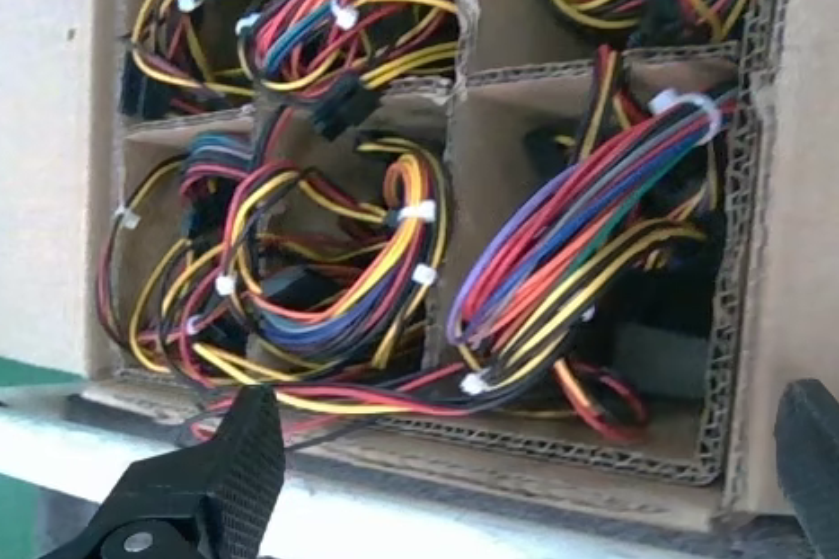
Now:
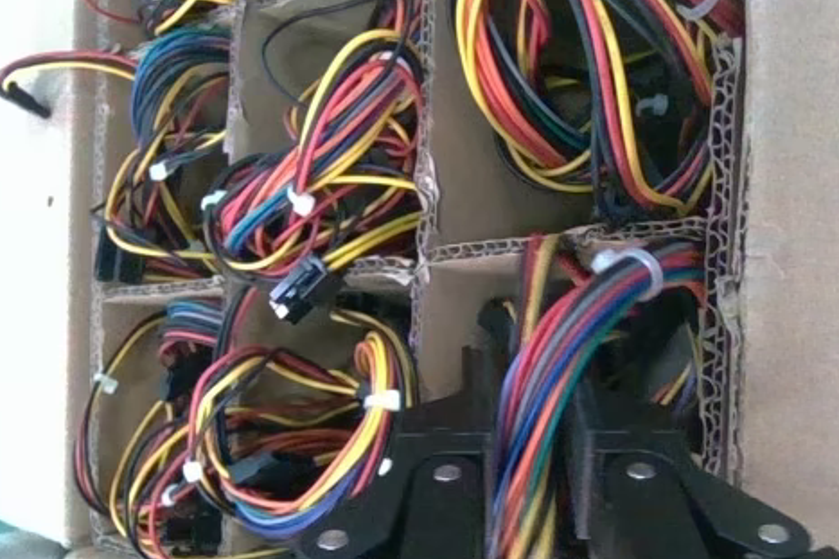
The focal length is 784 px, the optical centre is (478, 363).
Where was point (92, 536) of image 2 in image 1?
[112, 369]
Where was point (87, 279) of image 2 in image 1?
[108, 116]
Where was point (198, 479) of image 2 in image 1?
[229, 293]
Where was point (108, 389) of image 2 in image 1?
[130, 224]
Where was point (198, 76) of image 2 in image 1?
out of view
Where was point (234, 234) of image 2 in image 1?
[272, 53]
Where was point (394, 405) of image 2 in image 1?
[429, 215]
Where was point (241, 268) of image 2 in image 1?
[277, 88]
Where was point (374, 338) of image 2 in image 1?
[408, 159]
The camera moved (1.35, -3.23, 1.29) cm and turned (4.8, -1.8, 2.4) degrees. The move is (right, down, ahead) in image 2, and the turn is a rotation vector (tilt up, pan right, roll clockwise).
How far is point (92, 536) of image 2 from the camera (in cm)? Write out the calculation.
Match in image 1: (112, 369)
Lens distortion: small
Corrected for the turn = (112, 369) rotated by (-4.8, 1.8, -2.4) degrees = (142, 449)
Shift in y = 449 - 536 = -87 px
Pixels from centre = 449 - 363 = 86 px
Depth = (focal length × move down - pixels from centre × move ahead) / shift = (784 × (-3.23) - 86 × 1.29) / (-87) = (-2532.32 - 110.94) / (-87) = -2643.26 / (-87) = 30.4 cm
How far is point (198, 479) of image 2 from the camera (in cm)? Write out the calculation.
Match in image 1: (229, 293)
Lens distortion: small
Corrected for the turn = (229, 293) rotated by (-4.8, 1.8, -2.4) degrees = (255, 369)
Shift in y = 369 - 479 = -110 px
Pixels from centre = 369 - 363 = 6 px
Depth = (focal length × move down - pixels from centre × move ahead) / shift = (784 × (-3.23) - 6 × 1.29) / (-110) = (-2532.32 - 7.74) / (-110) = -2540.06 / (-110) = 23.1 cm
